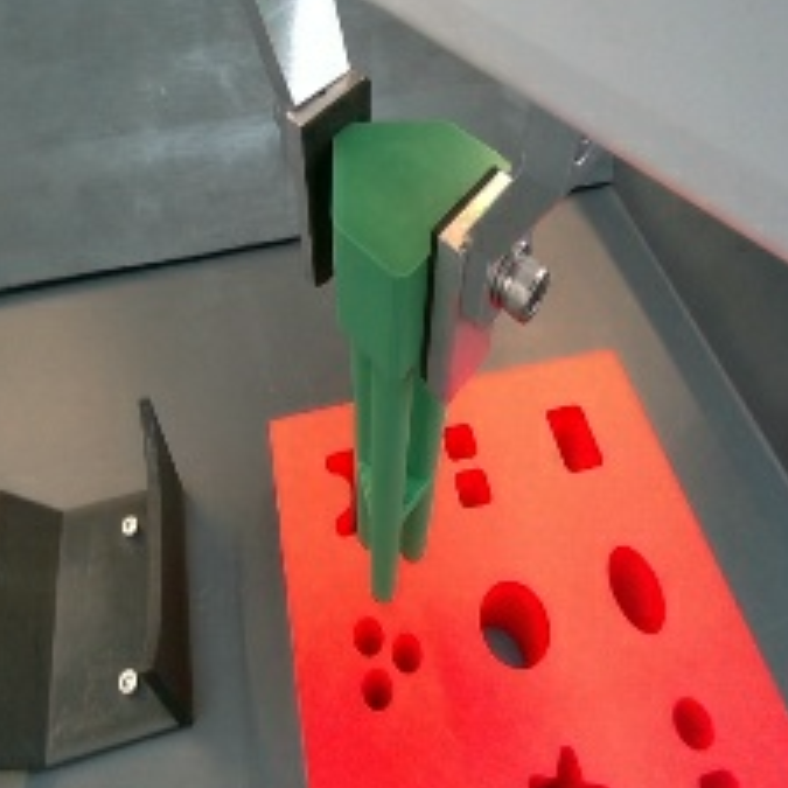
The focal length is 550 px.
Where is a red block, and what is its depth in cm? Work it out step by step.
Pixel: (625, 684)
Opposite edges: (297, 654), (732, 607)
Apparent span = √((732 - 297)² + (654 - 607)²) = 438 px
Actual span ≈ 22.6 cm
Distance from the camera = focal length · actual span / apparent span = 550 · 22.6 / 438 = 28.4 cm
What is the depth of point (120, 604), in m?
0.325
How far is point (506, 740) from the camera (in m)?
0.253
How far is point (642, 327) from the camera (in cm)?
44.1
